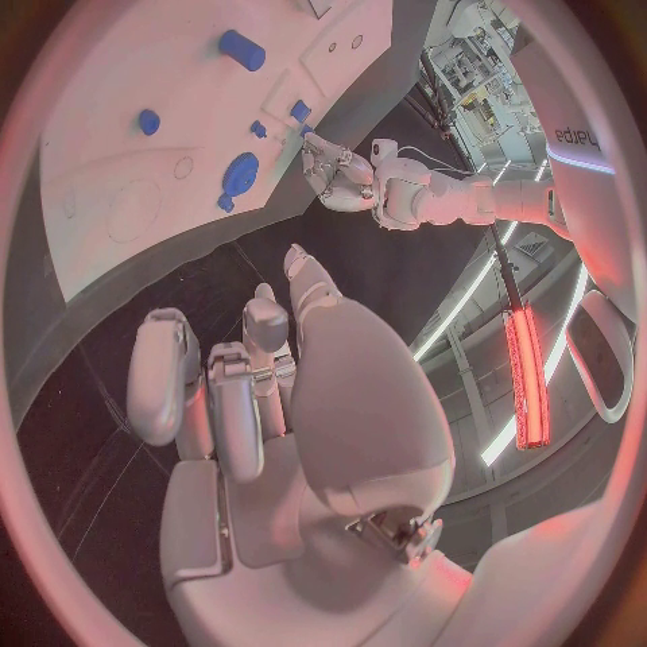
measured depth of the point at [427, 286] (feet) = 3.9
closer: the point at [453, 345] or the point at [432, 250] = point at [432, 250]
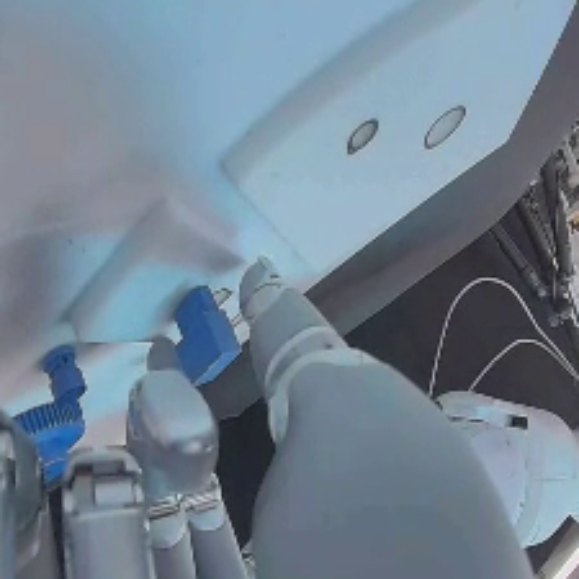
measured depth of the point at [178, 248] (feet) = 0.4
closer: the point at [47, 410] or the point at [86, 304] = point at [86, 304]
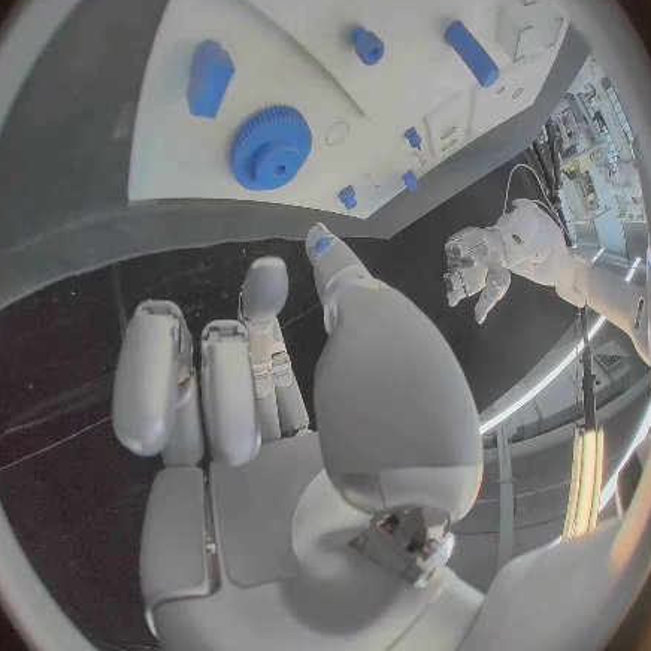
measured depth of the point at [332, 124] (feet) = 0.4
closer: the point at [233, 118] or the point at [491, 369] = point at [233, 118]
